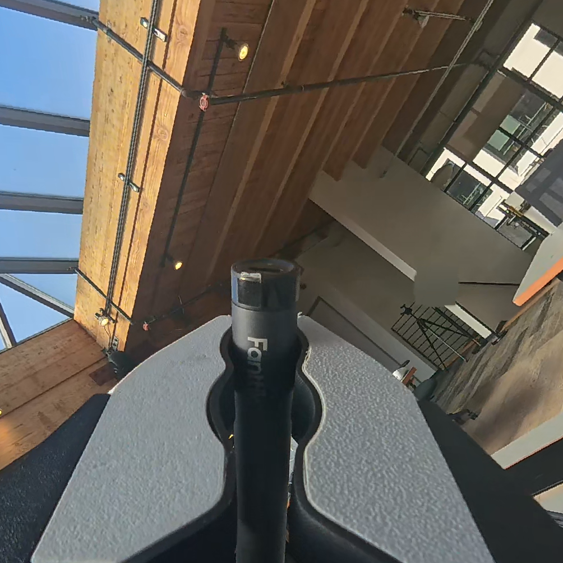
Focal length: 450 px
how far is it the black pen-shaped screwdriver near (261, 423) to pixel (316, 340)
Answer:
~2.6 centimeters
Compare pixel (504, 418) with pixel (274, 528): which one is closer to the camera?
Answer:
Pixel (274, 528)
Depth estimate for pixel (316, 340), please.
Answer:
~11.3 centimeters
